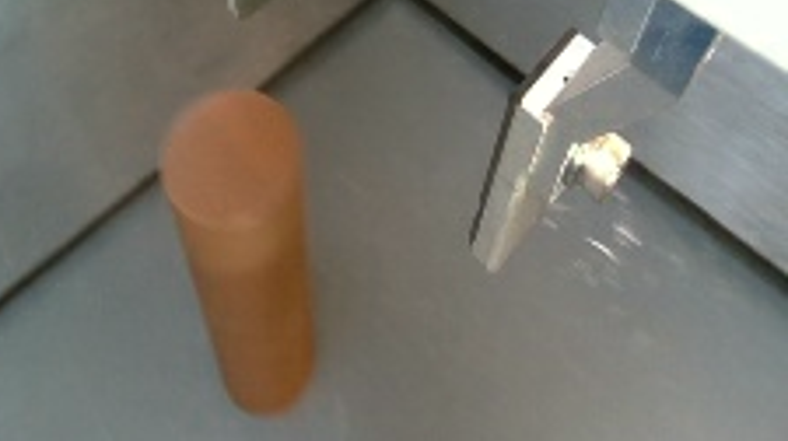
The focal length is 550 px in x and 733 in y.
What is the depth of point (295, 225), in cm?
16.8
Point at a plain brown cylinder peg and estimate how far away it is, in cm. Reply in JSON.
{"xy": [232, 162], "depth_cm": 15.8}
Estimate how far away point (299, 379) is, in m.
0.222
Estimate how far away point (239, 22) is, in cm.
30.1
